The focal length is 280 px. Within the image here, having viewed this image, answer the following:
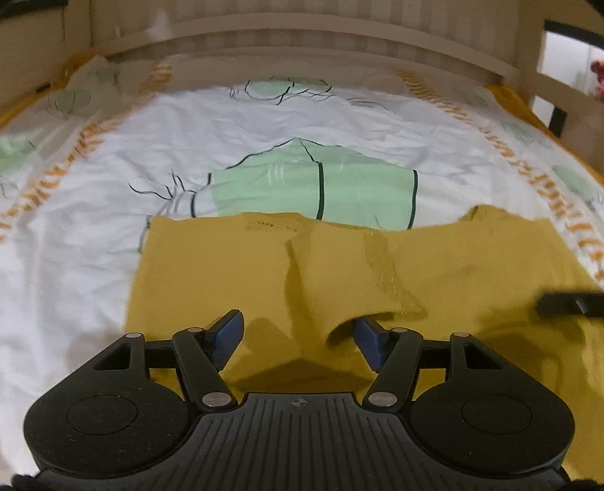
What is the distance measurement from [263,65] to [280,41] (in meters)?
0.194

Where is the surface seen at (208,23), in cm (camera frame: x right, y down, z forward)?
(-31.4, -80.8, 70.1)

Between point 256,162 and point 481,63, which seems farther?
point 481,63

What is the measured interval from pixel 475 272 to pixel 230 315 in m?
0.184

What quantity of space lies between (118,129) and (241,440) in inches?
22.62

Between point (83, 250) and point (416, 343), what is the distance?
0.849 feet

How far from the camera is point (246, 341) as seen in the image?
0.148 meters

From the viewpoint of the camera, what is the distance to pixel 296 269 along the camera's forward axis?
19.1 centimetres

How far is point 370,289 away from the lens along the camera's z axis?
0.163 meters

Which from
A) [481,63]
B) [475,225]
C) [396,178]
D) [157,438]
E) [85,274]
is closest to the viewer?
[157,438]

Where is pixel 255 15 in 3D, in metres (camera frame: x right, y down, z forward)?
(-0.146, -0.818, 0.699)

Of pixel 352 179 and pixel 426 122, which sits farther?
pixel 426 122

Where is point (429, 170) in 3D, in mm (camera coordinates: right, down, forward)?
(163, -104, 312)

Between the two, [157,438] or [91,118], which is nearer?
[157,438]

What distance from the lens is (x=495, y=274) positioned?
0.618 feet

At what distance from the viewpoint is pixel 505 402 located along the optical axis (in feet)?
0.161

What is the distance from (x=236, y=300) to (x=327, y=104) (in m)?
0.462

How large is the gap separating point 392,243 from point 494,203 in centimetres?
18.4

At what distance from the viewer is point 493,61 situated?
72.0 centimetres

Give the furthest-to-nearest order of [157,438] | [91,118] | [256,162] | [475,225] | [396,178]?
[91,118] > [256,162] > [396,178] > [475,225] > [157,438]

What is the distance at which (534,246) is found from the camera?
21.2 cm

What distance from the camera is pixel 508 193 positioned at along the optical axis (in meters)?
0.294

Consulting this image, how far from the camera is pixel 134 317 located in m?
0.148
